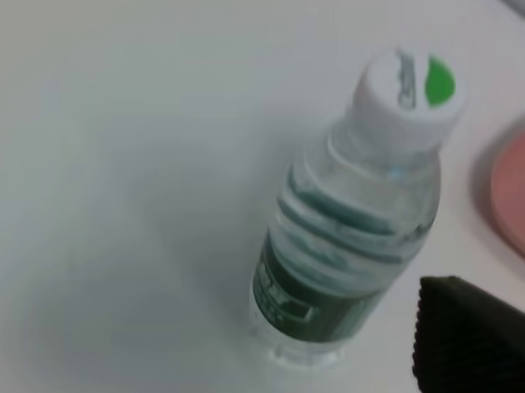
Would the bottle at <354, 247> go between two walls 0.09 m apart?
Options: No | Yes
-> Yes
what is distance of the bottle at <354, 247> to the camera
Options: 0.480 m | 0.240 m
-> 0.240 m
